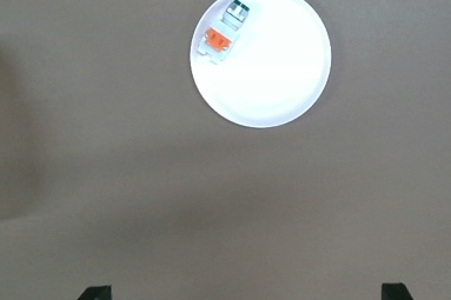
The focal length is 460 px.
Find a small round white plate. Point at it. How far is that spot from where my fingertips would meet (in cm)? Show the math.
Where the fingertips would meet: pixel (247, 293), depth ~ 16.4 cm
Small round white plate: pixel (272, 75), depth ~ 61.4 cm
Forward = object depth - fingertip depth = 61.4 - 16.4 = 45.0 cm
Right of the fingertips ~ 0.4 cm
Down from the fingertips ~ -13.0 cm
Distance = sqrt(forward**2 + right**2 + down**2) = sqrt(45.0**2 + 0.4**2 + (-13.0)**2) = 46.8 cm
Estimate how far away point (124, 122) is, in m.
0.630
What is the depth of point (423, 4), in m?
0.597
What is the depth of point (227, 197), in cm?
64.2
